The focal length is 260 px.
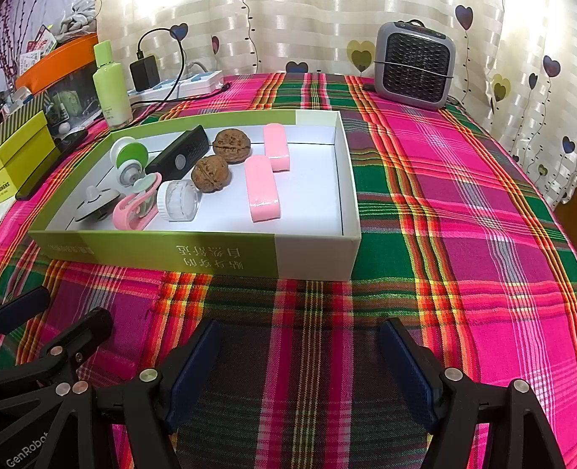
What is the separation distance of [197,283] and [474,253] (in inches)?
6.94

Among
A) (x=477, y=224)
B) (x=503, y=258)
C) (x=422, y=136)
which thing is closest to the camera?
(x=503, y=258)

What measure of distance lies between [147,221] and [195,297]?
3.05 inches

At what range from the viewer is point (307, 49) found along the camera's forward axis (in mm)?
430

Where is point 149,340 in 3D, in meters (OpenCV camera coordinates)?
(-0.073, 0.054, 0.113)

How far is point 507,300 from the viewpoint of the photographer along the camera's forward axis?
116 millimetres

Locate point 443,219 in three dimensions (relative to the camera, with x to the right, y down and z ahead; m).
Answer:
(0.110, -0.013, 0.162)

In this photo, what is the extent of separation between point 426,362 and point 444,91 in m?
0.385

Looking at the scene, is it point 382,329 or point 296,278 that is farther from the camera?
point 296,278

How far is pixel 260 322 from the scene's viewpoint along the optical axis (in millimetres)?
120

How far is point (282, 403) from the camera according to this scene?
0.094m

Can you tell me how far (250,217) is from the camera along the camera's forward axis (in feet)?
0.550

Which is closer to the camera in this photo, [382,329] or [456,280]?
[382,329]

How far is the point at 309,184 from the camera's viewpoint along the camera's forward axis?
0.616 feet

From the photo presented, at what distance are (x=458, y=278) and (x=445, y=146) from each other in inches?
7.37

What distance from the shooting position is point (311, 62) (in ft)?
1.478

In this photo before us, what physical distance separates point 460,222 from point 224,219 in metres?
0.168

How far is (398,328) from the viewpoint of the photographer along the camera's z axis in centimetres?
9.5

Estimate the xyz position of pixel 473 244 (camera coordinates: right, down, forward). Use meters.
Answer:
(0.127, 0.004, 0.146)

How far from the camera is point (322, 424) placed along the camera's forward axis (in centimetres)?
8.6

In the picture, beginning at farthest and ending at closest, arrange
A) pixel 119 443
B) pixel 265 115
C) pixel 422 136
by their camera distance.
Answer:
pixel 422 136 > pixel 265 115 > pixel 119 443

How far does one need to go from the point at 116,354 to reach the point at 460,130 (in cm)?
43.3

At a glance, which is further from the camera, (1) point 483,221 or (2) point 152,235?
(1) point 483,221
